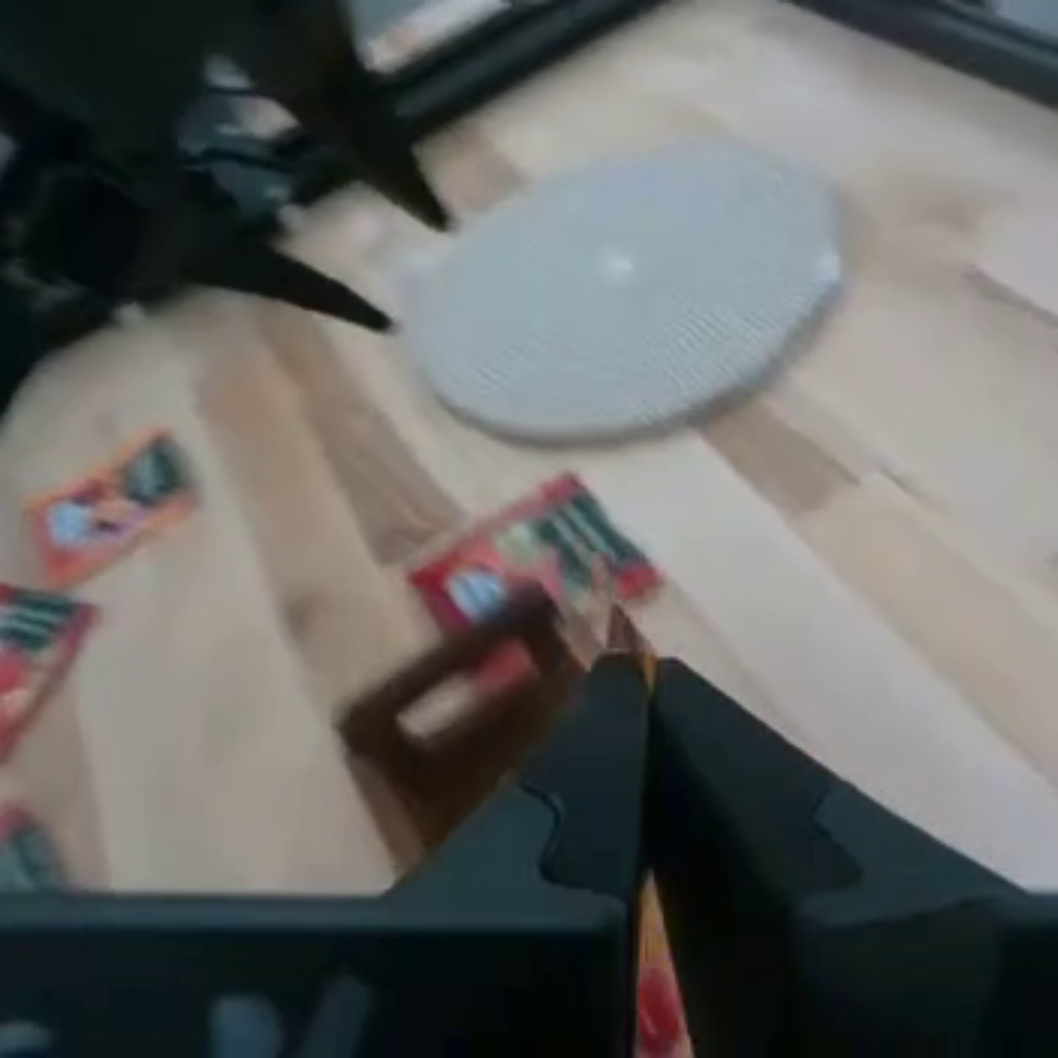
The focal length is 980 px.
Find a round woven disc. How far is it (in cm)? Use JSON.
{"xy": [619, 302], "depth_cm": 42.7}
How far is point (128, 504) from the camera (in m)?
0.452
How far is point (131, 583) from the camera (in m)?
0.421
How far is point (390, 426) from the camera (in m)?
0.433
